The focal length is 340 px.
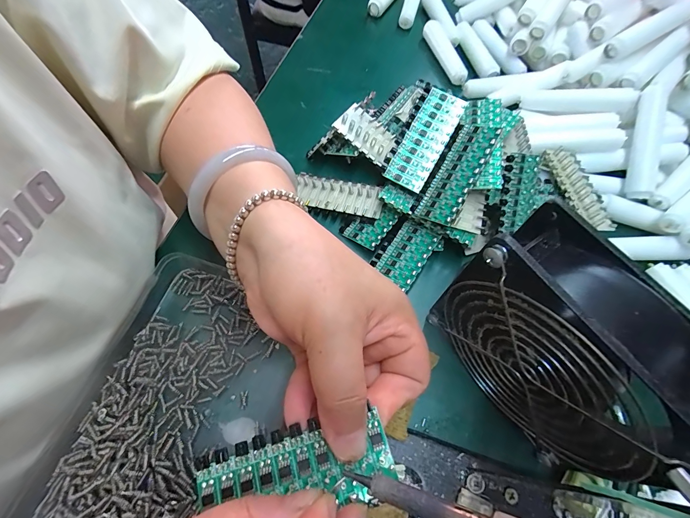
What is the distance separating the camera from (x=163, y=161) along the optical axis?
247 millimetres

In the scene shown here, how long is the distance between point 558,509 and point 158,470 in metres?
0.227

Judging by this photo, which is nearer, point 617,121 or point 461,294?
point 461,294

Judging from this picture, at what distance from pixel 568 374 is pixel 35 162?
9.95 inches

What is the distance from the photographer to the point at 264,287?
0.151 metres

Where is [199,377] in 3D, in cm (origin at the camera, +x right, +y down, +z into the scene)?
(-9.5, 7.8, 22.0)

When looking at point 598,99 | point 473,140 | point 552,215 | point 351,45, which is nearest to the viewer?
point 552,215

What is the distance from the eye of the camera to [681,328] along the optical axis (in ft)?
0.414

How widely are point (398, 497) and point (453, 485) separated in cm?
9.7

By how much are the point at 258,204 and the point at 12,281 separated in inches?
4.49

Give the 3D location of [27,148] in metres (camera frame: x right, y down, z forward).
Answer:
(-0.140, -0.049, 0.148)

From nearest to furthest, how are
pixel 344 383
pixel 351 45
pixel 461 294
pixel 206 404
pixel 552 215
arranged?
pixel 344 383, pixel 552 215, pixel 461 294, pixel 206 404, pixel 351 45

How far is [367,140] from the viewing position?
27.9 centimetres

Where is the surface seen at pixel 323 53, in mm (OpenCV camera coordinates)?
(-24, -230, 377)

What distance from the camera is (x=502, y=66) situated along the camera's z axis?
34.5 cm

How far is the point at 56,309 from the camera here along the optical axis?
0.166m

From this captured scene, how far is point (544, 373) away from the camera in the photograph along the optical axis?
0.158m

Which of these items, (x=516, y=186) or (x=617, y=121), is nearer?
(x=516, y=186)

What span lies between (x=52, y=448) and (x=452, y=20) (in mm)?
499

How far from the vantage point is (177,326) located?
23.5 cm

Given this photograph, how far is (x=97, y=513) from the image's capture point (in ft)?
0.595

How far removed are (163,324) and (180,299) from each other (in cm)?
2.0
